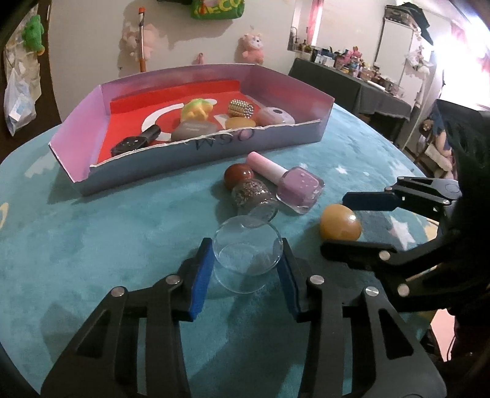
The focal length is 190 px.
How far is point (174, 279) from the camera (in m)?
0.075
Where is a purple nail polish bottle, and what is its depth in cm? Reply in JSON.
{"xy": [300, 188], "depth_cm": 15.3}
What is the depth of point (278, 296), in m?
0.109
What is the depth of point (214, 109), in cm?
28.9
